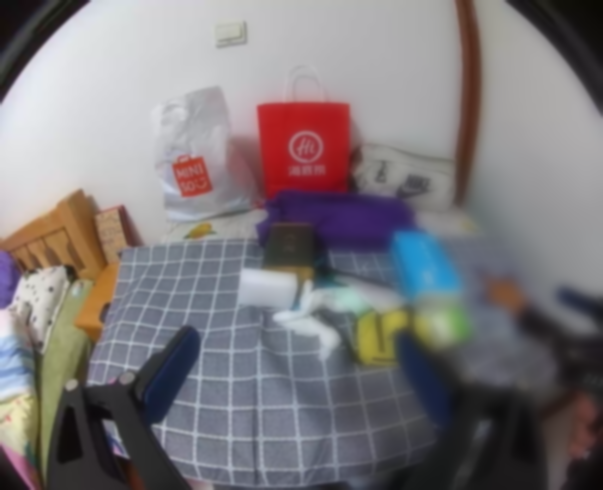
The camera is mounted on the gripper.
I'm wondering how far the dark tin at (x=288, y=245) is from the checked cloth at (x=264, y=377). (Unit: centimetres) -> 20.3 cm.
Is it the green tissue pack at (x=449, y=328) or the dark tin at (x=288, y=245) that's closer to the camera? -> The green tissue pack.
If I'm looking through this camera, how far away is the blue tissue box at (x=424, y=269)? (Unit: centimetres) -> 32.2 cm.
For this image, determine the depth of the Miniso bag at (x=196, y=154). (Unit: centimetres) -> 43.3 cm.
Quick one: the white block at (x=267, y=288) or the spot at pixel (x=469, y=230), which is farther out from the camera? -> The spot at pixel (x=469, y=230).
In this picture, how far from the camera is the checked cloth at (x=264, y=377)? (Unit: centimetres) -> 25.2 cm.
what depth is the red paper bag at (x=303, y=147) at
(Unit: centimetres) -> 53.3 cm.
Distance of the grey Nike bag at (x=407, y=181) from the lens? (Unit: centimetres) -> 56.2 cm.
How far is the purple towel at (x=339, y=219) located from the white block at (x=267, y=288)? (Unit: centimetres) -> 29.9 cm.
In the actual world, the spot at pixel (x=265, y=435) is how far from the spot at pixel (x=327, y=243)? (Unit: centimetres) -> 34.8 cm.
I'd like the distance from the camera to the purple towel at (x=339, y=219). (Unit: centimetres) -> 54.4 cm.
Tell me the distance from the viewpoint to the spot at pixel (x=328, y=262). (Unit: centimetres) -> 42.9 cm.
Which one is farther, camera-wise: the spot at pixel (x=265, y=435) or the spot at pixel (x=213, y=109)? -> The spot at pixel (x=213, y=109).
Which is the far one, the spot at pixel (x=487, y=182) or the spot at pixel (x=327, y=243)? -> The spot at pixel (x=487, y=182).
